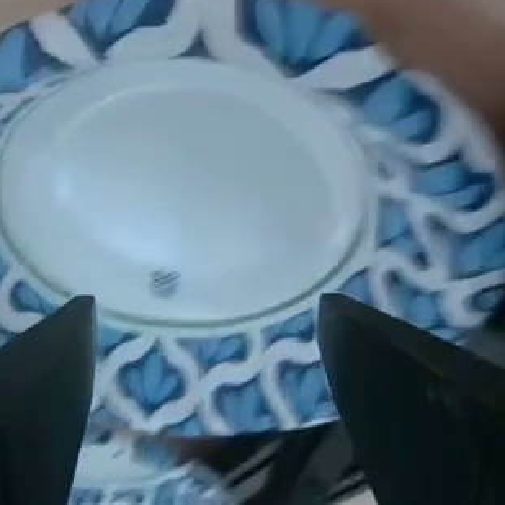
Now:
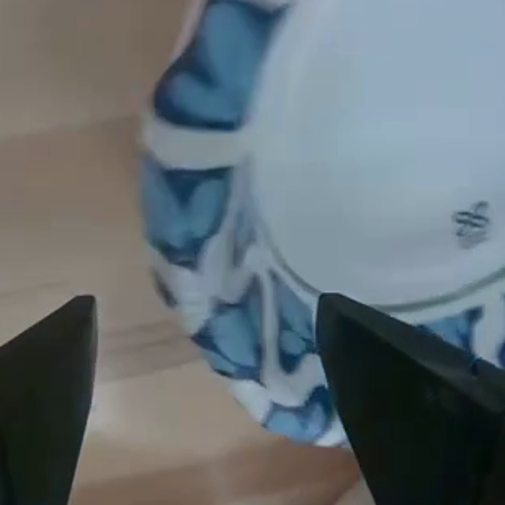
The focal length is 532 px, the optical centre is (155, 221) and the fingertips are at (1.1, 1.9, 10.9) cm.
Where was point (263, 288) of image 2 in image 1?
out of view
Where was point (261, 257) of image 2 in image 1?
out of view
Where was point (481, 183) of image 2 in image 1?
[176, 262]
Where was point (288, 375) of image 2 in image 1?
out of view
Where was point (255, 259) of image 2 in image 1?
out of view
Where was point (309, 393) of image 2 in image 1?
out of view
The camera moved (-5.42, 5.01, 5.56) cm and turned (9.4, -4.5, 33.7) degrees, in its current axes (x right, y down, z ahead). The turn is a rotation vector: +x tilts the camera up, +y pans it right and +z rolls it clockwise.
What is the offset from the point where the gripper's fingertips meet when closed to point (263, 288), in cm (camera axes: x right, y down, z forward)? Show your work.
Same point in image 1: out of view, so can't triangulate
Depth ~ 12.3 cm
Right of the camera = (x - centre x) * depth / focal length = (263 - 155) * 12.3 / 532 = 2.5 cm
Down from the camera = (y - centre y) * depth / focal length = (288 - 221) * 12.3 / 532 = 1.5 cm
From the fingertips = (right, down, depth) - fingertips = (2.5, 1.5, 12.3) - (1.1, 1.9, 10.9) = (1.4, -0.4, 1.4) cm
Between the fingers? maybe
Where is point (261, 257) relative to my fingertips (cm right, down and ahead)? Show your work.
Same point in image 1: out of view, so can't triangulate
Depth ~ 12.5 cm
Right of the camera = (x - centre x) * depth / focal length = (261 - 155) * 12.5 / 532 = 2.5 cm
Down from the camera = (y - centre y) * depth / focal length = (257 - 221) * 12.5 / 532 = 0.8 cm
From the fingertips = (right, down, depth) - fingertips = (2.5, 0.8, 12.5) - (1.1, 1.9, 10.9) = (1.4, -1.1, 1.6) cm
Between the fingers? no
